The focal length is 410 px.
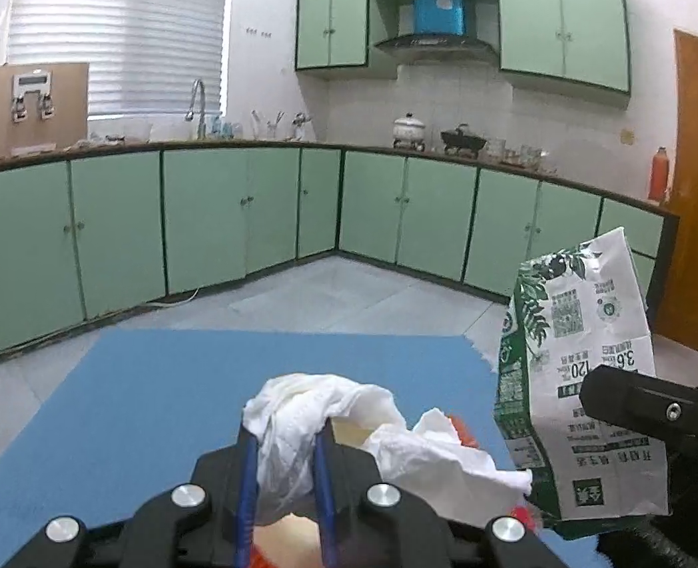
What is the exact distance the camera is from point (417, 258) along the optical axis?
8.464 ft

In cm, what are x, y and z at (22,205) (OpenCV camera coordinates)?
(-117.3, -32.3, 113.0)

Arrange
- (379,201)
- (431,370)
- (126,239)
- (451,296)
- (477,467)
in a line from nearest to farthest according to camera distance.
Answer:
(477,467) < (431,370) < (126,239) < (451,296) < (379,201)

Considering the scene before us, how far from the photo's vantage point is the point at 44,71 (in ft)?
3.921

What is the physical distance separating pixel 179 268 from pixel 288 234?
0.784 meters

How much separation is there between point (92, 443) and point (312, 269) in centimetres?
228.5

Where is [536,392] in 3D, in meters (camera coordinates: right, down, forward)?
(0.076, 0.041, 0.147)

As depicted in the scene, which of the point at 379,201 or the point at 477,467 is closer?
the point at 477,467

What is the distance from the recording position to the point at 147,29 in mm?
1810

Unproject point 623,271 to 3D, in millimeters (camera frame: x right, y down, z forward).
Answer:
(106, -7, 131)

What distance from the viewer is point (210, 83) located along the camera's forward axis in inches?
90.38

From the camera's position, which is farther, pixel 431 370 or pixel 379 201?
pixel 379 201

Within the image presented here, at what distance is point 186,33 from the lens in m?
2.023

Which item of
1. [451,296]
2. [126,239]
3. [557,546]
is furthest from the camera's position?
[451,296]

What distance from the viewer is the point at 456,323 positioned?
6.527ft

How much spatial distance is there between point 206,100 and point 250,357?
2.305 meters

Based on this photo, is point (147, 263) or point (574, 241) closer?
point (147, 263)

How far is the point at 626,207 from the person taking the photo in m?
1.771

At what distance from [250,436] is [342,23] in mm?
3100

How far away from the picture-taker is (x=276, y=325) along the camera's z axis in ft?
5.809

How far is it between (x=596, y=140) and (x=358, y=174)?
1.649 meters

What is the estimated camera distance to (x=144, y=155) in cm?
152.9

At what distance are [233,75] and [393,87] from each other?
4.001 feet
